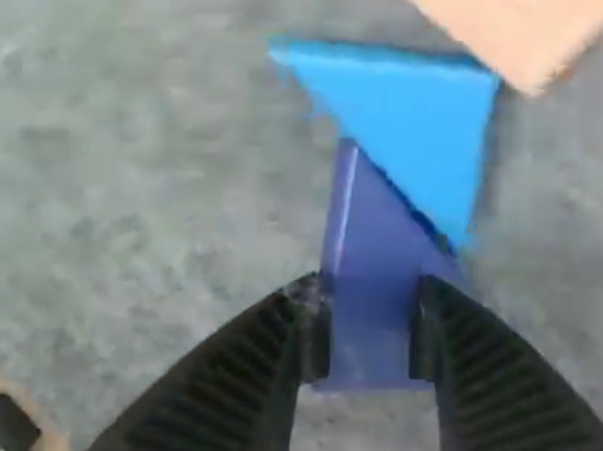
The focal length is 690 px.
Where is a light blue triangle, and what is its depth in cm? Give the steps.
Pixel: (414, 109)
Endpoints: (364, 149), (462, 56)
Size in pixels = sqrt((462 - 364)^2 + (149 - 56)^2) = 135 px
Real size: about 2.2 cm
Depth = focal length * real size / size in pixels = 690 * 2.2 / 135 = 11.2 cm
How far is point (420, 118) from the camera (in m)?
0.111
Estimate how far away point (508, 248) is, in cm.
13.0
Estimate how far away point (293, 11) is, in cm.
11.0
